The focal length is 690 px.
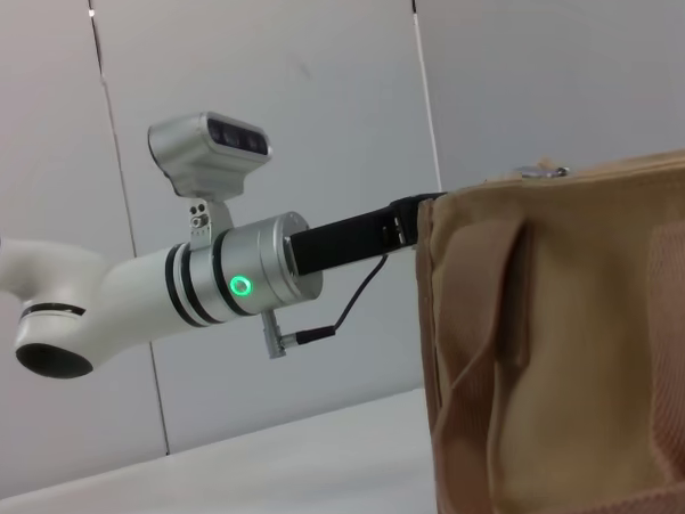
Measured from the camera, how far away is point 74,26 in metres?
0.765

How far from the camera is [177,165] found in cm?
44.6

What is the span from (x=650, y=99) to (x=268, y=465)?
530 mm

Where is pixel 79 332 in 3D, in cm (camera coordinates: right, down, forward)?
(-18.3, 5.2, 48.3)

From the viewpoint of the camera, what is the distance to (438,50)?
884mm

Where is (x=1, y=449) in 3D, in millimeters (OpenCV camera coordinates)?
(-364, 206, 746)

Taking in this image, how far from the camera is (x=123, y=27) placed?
2.563 ft

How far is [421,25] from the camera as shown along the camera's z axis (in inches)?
35.52

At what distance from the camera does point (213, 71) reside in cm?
81.3

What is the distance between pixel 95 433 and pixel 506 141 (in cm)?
57.7

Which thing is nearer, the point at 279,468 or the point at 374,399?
the point at 279,468

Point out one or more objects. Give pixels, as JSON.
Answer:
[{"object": "bag", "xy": [568, 366]}]

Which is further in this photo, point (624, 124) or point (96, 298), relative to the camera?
point (624, 124)

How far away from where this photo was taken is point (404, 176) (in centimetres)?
89.3

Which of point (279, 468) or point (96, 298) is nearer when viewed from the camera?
point (96, 298)

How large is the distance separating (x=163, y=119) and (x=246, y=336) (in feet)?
0.892

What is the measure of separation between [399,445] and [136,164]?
427 mm

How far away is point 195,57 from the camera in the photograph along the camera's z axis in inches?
31.75
